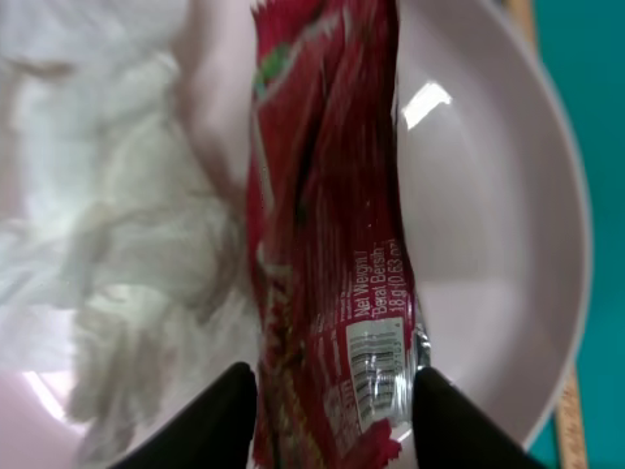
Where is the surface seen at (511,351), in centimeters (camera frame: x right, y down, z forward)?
(6.1, 3.6, 12.7)

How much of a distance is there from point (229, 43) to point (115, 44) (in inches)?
1.23

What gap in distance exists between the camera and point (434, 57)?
0.113 metres

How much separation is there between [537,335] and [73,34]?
16.1 centimetres

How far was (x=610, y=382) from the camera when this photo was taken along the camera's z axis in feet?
0.440

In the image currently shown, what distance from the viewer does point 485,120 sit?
117 millimetres

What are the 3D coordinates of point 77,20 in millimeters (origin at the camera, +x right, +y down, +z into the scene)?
(-64, -58, 118)

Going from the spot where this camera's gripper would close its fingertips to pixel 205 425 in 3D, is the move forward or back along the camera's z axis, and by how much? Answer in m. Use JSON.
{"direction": "back", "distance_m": 0.029}

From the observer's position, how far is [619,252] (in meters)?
0.126

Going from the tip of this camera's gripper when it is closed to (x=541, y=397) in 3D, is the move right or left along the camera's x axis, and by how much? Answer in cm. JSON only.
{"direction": "right", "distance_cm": 7.0}

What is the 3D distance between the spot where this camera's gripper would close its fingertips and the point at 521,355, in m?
0.070

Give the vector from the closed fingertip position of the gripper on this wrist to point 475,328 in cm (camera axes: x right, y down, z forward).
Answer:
(4.6, -0.5, 3.1)

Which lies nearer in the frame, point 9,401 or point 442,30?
point 442,30

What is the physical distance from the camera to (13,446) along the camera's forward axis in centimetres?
14.2

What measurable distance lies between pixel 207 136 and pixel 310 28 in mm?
48

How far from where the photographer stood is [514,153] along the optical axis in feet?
0.389

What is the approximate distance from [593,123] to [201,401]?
0.128 m

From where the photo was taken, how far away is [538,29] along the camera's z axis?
0.385 feet

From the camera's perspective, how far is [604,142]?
4.76 inches

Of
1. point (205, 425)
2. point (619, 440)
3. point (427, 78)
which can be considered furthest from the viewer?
point (619, 440)

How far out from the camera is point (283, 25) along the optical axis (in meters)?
0.094

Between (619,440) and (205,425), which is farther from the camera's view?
(619,440)

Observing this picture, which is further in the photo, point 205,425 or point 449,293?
point 449,293

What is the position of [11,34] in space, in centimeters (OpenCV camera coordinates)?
(-8.0, -5.3, 11.6)

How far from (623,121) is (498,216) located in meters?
0.048

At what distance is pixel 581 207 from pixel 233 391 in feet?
0.363

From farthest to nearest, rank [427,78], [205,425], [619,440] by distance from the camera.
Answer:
[619,440] → [427,78] → [205,425]
